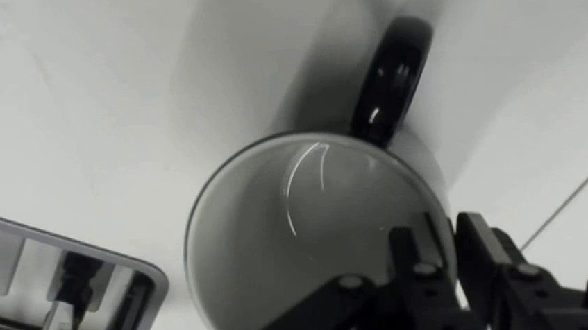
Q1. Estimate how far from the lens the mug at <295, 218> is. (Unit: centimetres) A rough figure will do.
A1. 26 cm from the camera.

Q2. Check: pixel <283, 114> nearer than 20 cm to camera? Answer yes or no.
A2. No.

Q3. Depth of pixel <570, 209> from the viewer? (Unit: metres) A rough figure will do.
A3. 0.28 m, roughly.

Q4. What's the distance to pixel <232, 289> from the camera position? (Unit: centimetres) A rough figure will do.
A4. 21 cm, roughly.

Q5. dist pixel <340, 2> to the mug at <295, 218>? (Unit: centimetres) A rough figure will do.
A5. Roughly 10 cm.

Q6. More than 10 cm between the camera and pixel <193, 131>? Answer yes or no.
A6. Yes.

